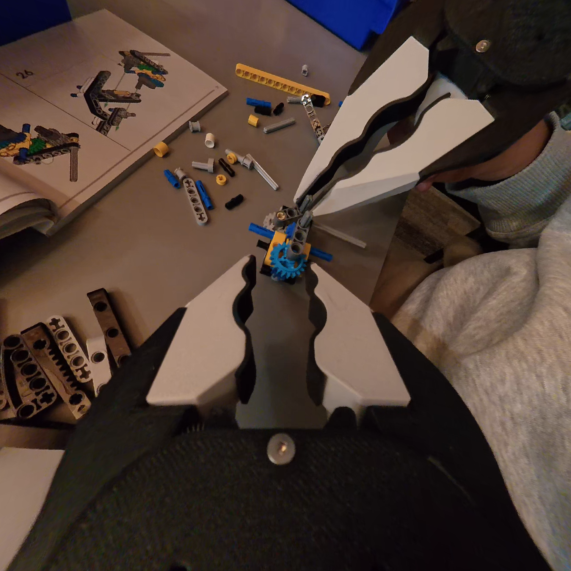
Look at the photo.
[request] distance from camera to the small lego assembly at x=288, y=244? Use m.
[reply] 0.131m
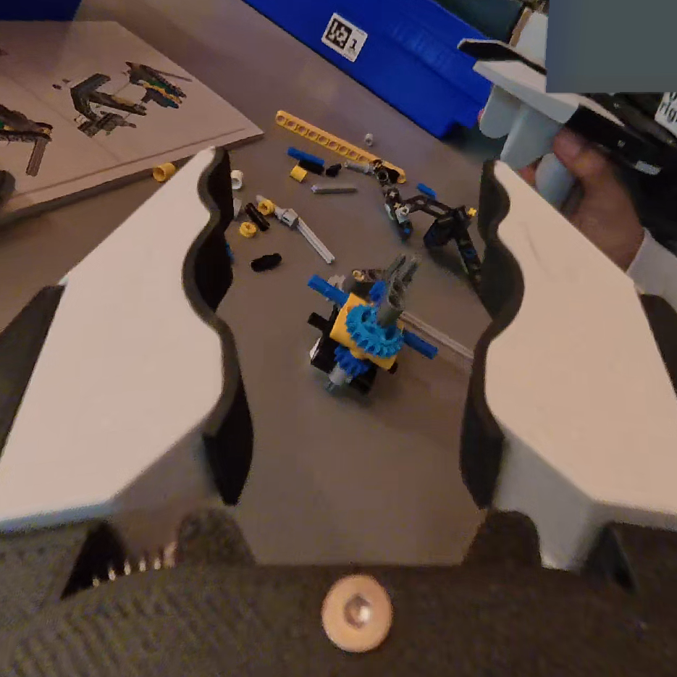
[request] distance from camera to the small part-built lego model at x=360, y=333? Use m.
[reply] 0.199m
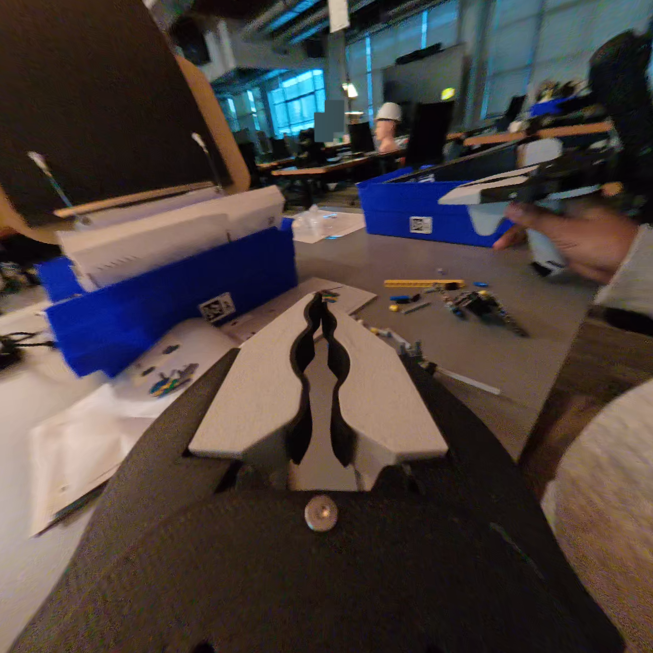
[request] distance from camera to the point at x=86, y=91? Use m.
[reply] 0.382m
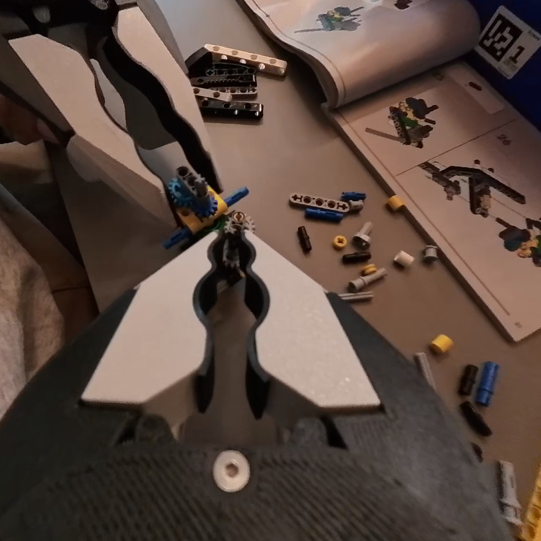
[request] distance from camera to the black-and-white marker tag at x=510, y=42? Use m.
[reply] 0.231m
